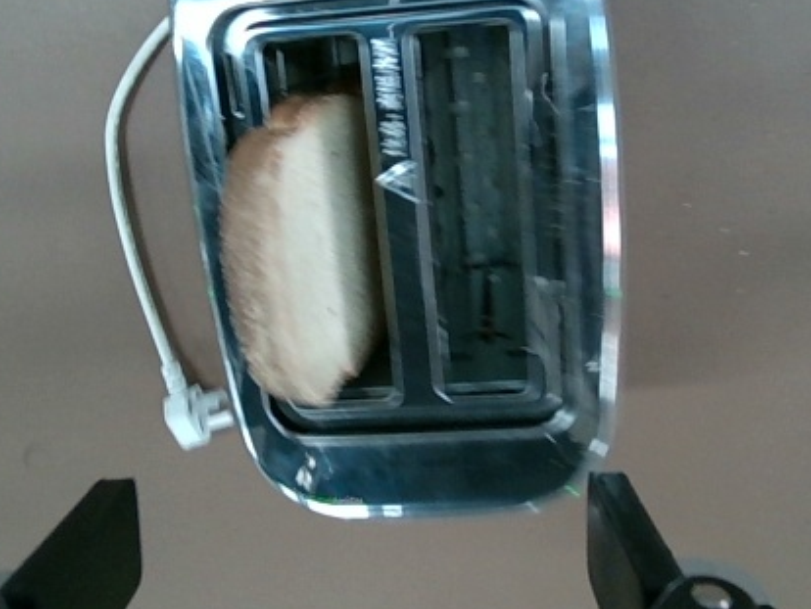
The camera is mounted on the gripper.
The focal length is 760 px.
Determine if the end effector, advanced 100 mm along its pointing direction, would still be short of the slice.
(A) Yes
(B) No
(B) No

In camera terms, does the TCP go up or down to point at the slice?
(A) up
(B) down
(A) up

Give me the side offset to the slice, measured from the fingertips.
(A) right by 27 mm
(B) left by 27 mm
(B) left by 27 mm

